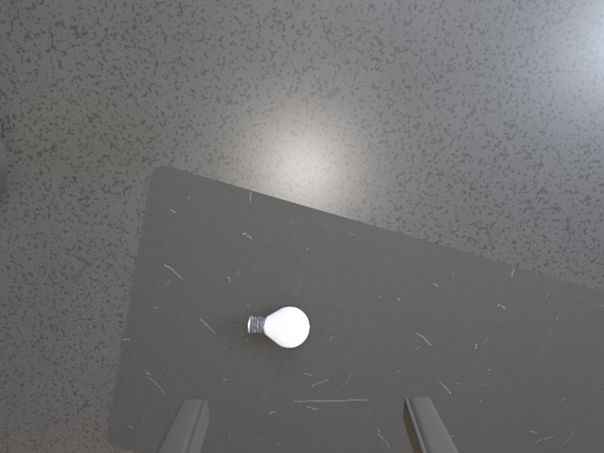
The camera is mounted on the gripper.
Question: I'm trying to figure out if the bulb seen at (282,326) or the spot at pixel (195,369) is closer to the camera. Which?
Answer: bulb seen at (282,326)

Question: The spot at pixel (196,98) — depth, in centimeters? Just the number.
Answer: 27.3

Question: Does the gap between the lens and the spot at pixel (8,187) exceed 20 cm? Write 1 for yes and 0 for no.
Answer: 1

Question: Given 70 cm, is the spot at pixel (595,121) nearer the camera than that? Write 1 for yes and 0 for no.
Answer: 1

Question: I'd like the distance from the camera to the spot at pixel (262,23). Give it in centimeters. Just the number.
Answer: 25.8

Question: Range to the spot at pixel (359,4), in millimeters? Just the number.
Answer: 254

